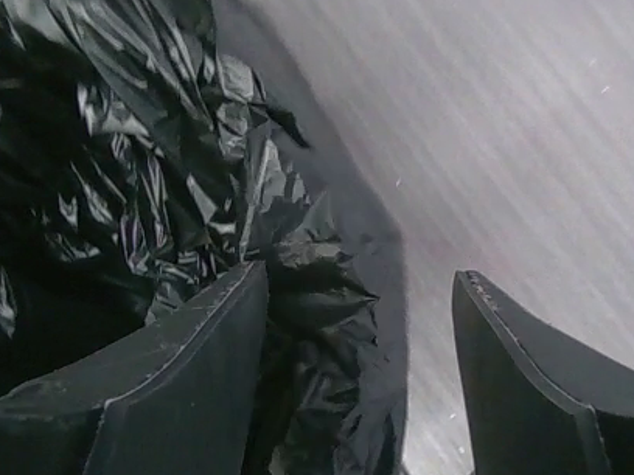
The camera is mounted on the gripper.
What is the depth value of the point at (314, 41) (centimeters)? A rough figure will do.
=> The depth is 41 cm.
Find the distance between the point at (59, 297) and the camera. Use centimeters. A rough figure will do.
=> Somewhere near 24 cm.
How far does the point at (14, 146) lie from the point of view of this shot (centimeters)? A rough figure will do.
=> Estimated at 21 cm.
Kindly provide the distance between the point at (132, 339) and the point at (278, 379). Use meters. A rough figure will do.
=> Somewhere around 0.06 m.
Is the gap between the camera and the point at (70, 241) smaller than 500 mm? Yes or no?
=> Yes
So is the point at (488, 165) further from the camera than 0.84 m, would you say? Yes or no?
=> No
